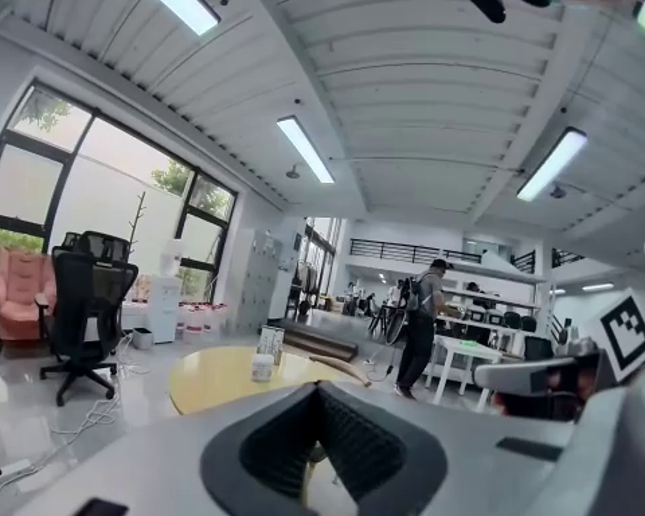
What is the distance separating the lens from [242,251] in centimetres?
327.8

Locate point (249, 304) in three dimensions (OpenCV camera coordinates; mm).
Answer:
(-1265, 788, 3297)

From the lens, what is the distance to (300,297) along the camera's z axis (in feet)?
16.673

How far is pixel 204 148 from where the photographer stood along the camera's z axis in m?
2.558

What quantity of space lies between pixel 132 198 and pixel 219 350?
2.709 meters

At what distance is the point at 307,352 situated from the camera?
313.9 centimetres

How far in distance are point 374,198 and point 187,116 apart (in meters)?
3.234

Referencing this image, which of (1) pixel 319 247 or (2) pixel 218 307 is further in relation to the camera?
(1) pixel 319 247

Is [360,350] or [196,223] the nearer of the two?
[196,223]

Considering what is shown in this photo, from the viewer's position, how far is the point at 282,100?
1.886 metres

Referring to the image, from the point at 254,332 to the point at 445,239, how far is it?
5198 mm

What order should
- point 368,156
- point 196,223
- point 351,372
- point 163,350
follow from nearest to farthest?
point 351,372 < point 163,350 < point 368,156 < point 196,223

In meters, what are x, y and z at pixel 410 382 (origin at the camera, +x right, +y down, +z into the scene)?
(1.086, 1.475, 2.076)

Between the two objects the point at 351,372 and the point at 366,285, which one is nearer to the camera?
the point at 351,372

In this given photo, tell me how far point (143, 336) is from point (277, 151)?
2996 mm

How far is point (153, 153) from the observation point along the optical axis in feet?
7.239

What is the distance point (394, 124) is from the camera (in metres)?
1.966

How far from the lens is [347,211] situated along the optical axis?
4.152 metres

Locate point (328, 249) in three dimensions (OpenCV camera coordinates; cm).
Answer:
(16.8, -24.5, 558.6)

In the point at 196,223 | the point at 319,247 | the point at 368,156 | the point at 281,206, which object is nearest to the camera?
the point at 368,156

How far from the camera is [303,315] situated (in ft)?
16.838

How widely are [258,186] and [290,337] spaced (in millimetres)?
2932

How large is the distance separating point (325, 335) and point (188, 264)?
2.755m
